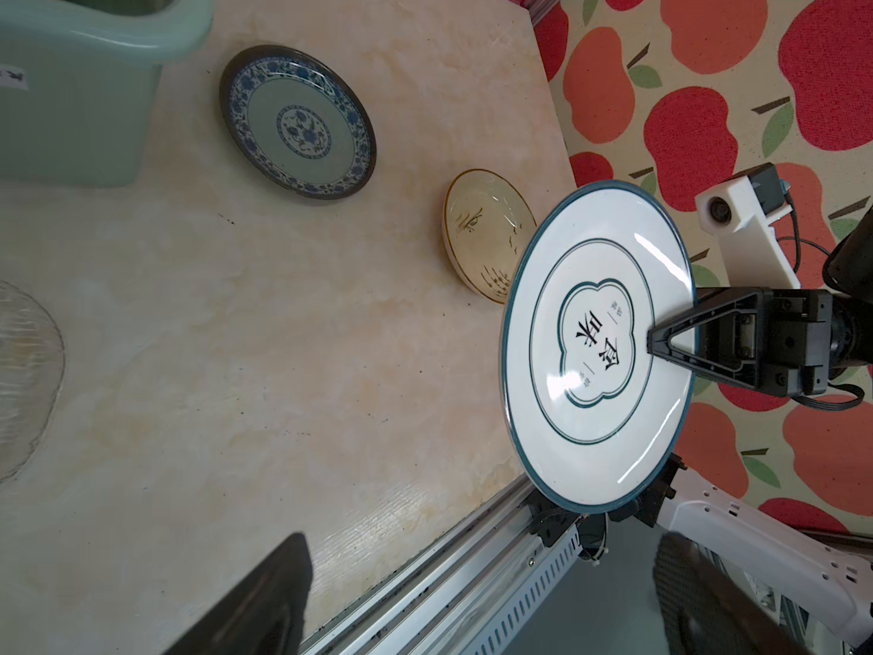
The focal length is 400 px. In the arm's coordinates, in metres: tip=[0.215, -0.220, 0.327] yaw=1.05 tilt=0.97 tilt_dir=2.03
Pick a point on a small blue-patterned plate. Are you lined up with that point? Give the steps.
Small blue-patterned plate: at (298, 123)
Spot straight below the gripper: (235, 483)
Gap right in the picture ≈ 0.005 m
Gap up in the picture ≈ 0.329 m
Picture right, in the arm's axes = (cos(yaw), sin(yaw)) = (cos(1.05), sin(1.05)) = (0.498, 0.867)
Picture up, in the arm's axes = (-sin(yaw), cos(yaw)) = (-0.867, 0.498)
Move = gap right × picture right + gap up × picture up = 0.005 × (0.498, 0.867) + 0.329 × (-0.867, 0.498) = (-0.283, 0.168) m
New position = tip + move = (0.215, -0.220) + (-0.283, 0.168) = (-0.068, -0.052) m
Length of the move = √((-0.283)² + 0.168²) = 0.329 m
Lined up (within 0.02 m)? 0.329 ≥ 0.02, so no
